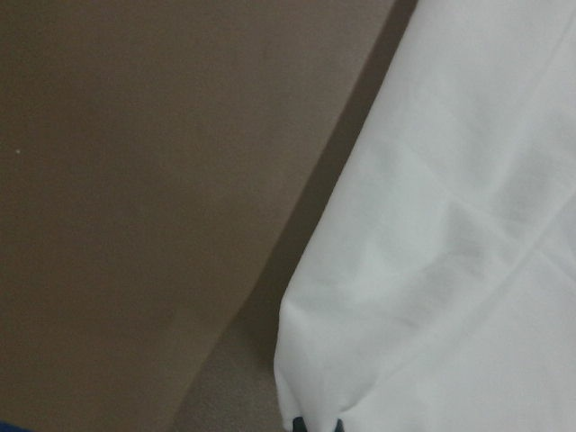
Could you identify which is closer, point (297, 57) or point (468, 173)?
point (297, 57)

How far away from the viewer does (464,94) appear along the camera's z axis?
0.668ft

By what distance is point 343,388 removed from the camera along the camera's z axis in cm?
16.7

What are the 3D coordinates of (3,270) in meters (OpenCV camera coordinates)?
(-0.099, 0.018, 0.145)

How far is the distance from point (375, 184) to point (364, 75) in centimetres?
4.9

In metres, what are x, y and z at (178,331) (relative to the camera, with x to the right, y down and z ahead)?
(-0.044, 0.045, 0.167)

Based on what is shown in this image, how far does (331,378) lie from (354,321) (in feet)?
0.087

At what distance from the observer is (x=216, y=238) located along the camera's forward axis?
0.170 metres

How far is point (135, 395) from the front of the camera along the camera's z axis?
0.163 m

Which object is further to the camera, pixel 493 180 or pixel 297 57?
pixel 493 180

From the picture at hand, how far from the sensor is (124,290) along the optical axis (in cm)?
15.9

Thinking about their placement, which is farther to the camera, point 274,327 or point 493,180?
point 493,180

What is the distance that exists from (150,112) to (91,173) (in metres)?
0.031

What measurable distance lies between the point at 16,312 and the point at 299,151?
0.401 ft

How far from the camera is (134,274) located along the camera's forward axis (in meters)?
0.160

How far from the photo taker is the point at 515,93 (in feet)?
0.702

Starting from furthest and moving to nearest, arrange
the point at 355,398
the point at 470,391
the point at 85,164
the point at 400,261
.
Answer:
the point at 470,391
the point at 400,261
the point at 355,398
the point at 85,164

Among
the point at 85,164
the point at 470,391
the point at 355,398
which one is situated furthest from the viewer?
the point at 470,391

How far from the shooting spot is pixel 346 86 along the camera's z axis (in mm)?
184

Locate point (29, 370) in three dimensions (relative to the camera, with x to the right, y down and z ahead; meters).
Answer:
(-0.093, 0.055, 0.150)

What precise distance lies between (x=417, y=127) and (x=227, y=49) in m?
0.093

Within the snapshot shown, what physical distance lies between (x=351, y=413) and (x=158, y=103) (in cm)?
14.7

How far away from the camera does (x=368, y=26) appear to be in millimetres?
186
